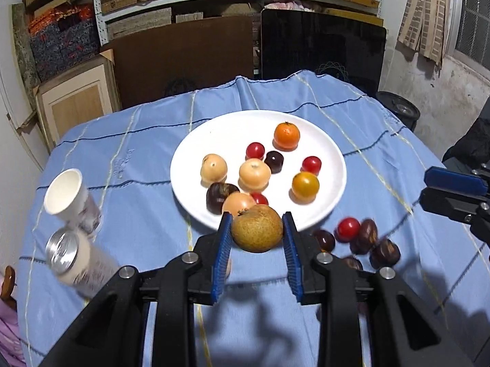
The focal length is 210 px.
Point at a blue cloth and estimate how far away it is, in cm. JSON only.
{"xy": [379, 133], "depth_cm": 38.9}
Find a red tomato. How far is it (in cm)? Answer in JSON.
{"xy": [349, 229], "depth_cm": 23.1}
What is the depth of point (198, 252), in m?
0.084
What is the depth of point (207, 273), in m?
0.071
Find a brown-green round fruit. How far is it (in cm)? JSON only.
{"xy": [257, 229], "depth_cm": 10.3}
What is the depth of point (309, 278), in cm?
6.9
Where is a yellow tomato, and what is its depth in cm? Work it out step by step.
Position in the image: (304, 186)
Edges: (305, 171), (305, 201)
Size in pixels = 201 − 171 = 30 px
Actual size ≈ 3.9 cm
Distance from the camera = focal length × actual size / size in pixels = 210 × 3.9 / 30 = 27.3 cm
